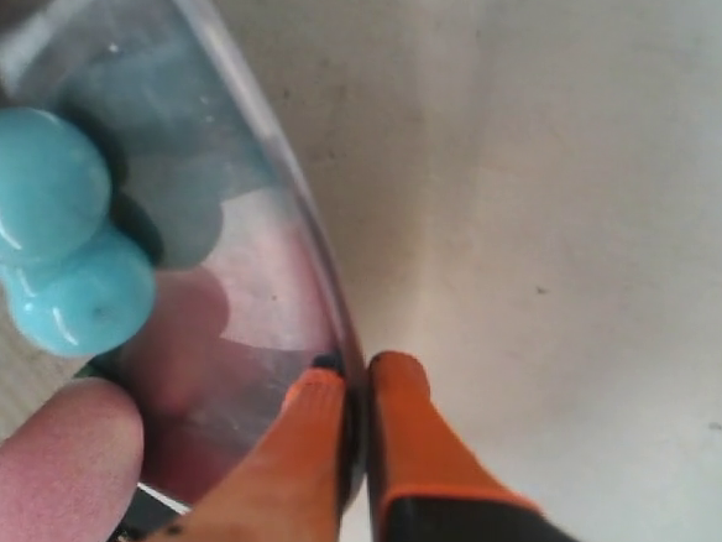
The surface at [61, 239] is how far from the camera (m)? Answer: about 0.126 m
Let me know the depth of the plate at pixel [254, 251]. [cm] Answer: about 13.3 cm
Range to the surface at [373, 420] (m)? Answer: about 0.094 m
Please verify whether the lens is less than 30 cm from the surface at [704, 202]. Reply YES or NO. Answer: YES
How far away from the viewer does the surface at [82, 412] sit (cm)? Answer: about 16.7 cm
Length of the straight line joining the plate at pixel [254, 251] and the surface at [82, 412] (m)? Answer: about 0.074 m
